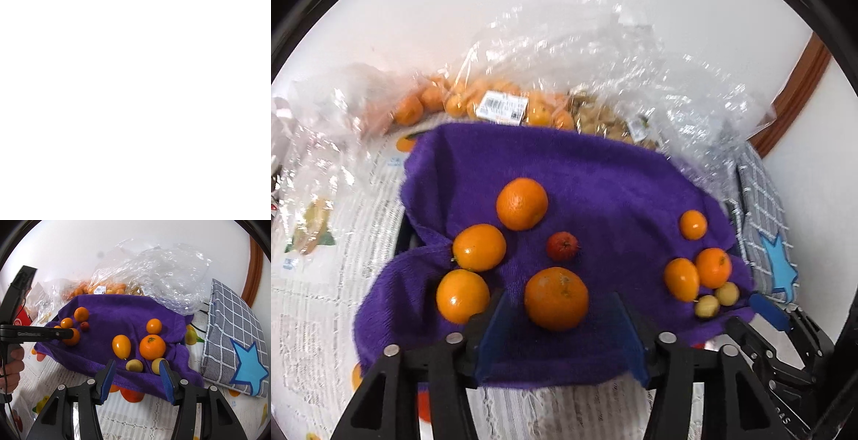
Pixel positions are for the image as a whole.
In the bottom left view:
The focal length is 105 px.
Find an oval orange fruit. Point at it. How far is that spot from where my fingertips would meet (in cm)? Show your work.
Where the fingertips would meet: at (138, 364), depth ≈ 12.9 cm
Oval orange fruit: at (121, 346), depth ≈ 16.7 cm
Forward = object depth - fingertip depth = 16.7 - 12.9 = 3.8 cm
Right of the fingertips ≈ -2.6 cm
Down from the fingertips ≈ -1.9 cm
Distance = √(forward² + right² + down²) = √(3.8² + (-2.6)² + (-1.9)²) = 5.0 cm
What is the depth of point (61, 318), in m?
0.244
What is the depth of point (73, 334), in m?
0.169
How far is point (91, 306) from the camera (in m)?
0.297
